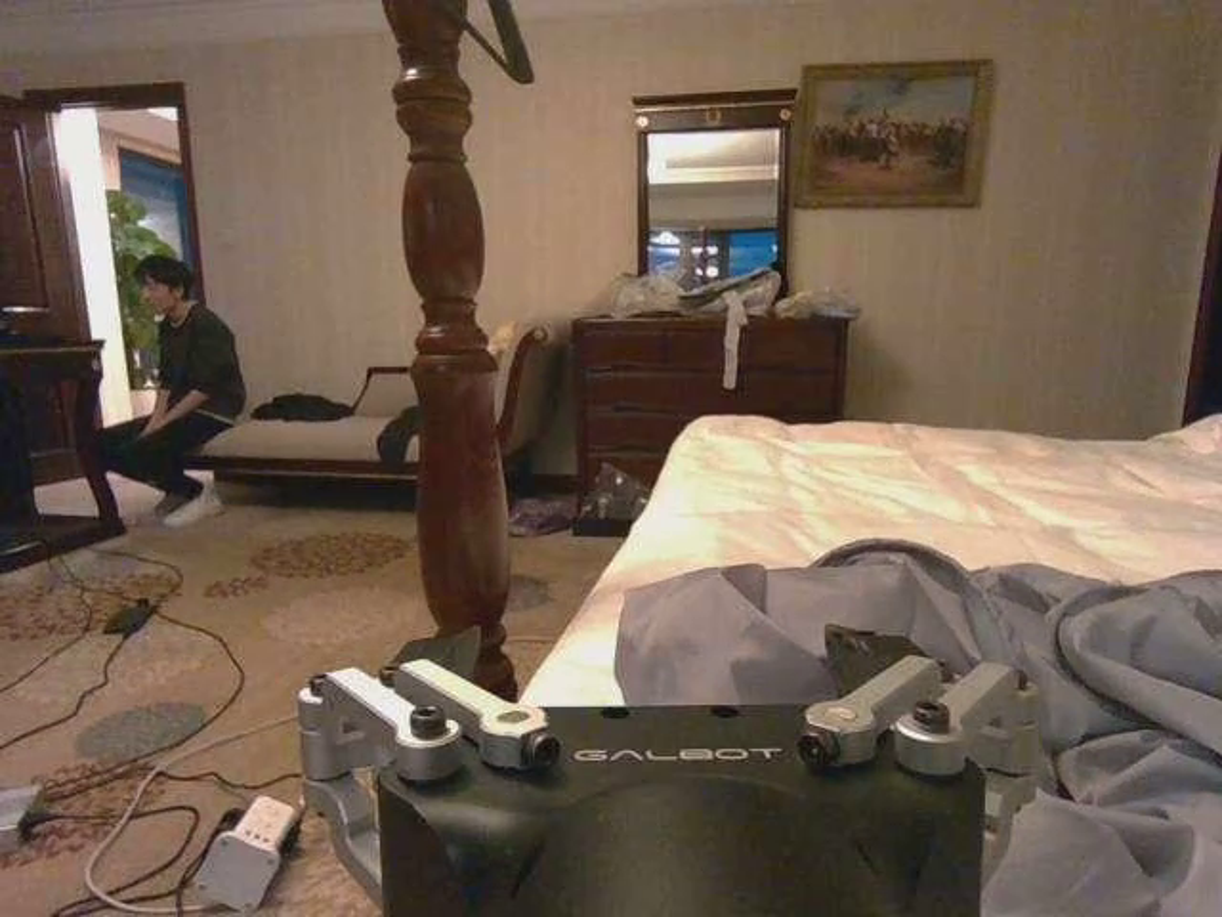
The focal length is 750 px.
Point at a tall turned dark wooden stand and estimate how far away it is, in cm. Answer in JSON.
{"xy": [457, 381], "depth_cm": 75.8}
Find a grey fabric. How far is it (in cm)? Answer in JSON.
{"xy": [1089, 650], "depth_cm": 40.9}
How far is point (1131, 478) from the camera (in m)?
1.22
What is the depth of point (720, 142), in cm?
351.5
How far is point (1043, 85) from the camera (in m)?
3.32
